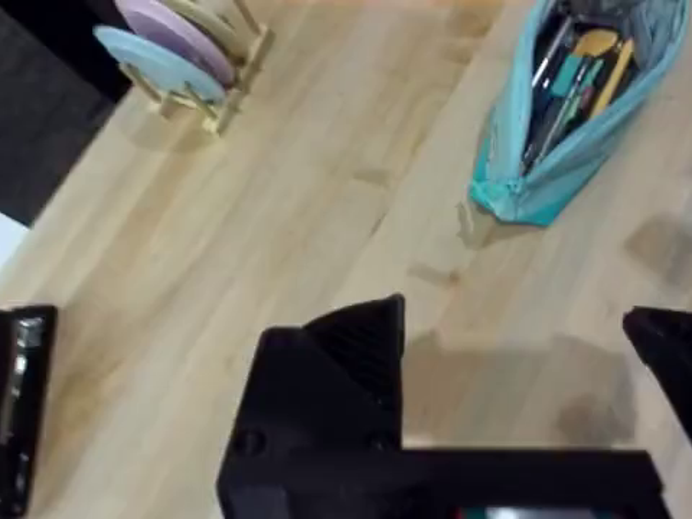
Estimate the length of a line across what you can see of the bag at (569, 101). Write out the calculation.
Real span: about 9.5 cm
Opposite edges: (507, 77), (625, 123)
Span in the image = sqrt((625 - 507)^2 + (123 - 77)^2) = 127 px
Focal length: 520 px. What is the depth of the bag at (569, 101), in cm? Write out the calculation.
Distance = focal length * real span / span in the image = 520 * 9.5 / 127 = 38.9 cm
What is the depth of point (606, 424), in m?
0.406
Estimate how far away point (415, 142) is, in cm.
49.4
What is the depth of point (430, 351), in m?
0.440
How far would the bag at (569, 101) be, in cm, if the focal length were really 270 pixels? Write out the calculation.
Distance = focal length * real span / span in the image = 270 * 9.5 / 127 = 20.2 cm
